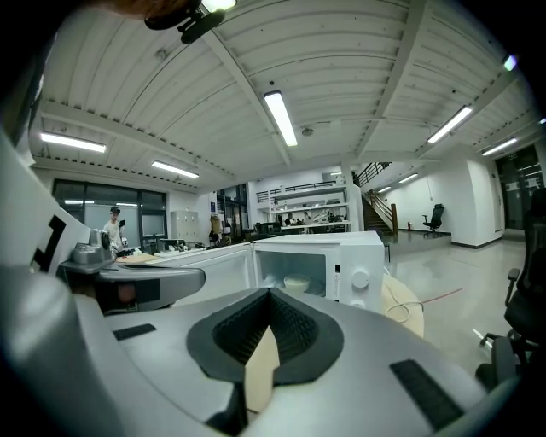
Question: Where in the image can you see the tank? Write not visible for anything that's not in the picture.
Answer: not visible

